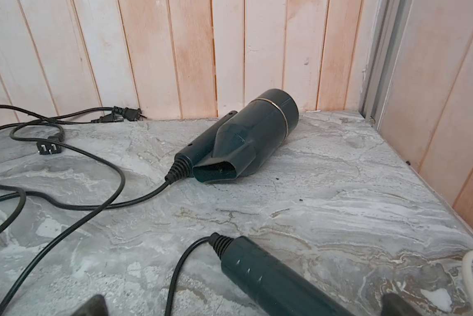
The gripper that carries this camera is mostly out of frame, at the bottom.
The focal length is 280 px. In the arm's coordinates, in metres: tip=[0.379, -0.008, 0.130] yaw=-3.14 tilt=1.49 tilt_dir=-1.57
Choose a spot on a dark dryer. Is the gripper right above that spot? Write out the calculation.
Dark dryer: at (295, 303)
Going straight down, the gripper lands: below the image
Error right in the image: about 0.029 m
Error up in the image: about 0.058 m
Image right, in the arm's axes = (cos(yaw), sin(yaw)) = (cos(-3.14), sin(-3.14)) = (-1.000, -0.002)
Image up, in the arm's axes = (-sin(yaw), cos(yaw)) = (0.002, -1.000)
Move = error right * image right + error up * image up = 0.029 * (-1.000, -0.002) + 0.058 * (0.002, -1.000) = (-0.029, -0.058) m
New position = tip + move = (0.379, -0.008) + (-0.029, -0.058) = (0.350, -0.066) m
Length of the move = sqrt((-0.029)^2 + (-0.058)^2) = 0.065 m
Lined up (within 0.02 m)? 0.065 >= 0.02, so no
